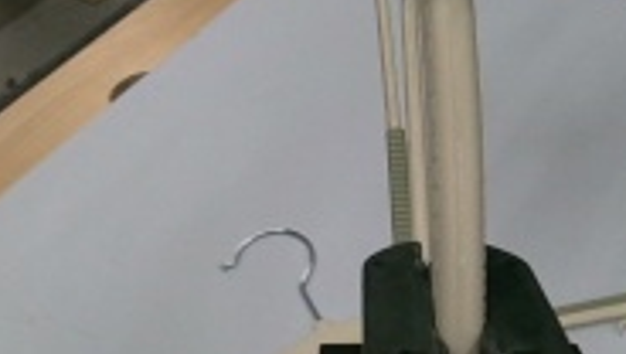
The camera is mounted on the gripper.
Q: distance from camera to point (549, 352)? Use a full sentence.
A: From where the picture was taken, point (549, 352) is about 7.8 centimeters away.
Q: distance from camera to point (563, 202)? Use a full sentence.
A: From where the picture was taken, point (563, 202) is about 43.1 centimeters away.
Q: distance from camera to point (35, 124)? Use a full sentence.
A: From where the picture was taken, point (35, 124) is about 57.7 centimeters away.
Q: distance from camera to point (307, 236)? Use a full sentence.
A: From where the picture was taken, point (307, 236) is about 43.8 centimeters away.
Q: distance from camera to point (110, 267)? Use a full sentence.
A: From where the picture was taken, point (110, 267) is about 44.3 centimeters away.
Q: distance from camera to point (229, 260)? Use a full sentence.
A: From where the picture was taken, point (229, 260) is about 43.3 centimeters away.
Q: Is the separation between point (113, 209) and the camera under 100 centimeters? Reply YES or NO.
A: YES
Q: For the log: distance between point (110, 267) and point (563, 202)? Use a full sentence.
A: The distance of point (110, 267) from point (563, 202) is about 27.1 centimeters.
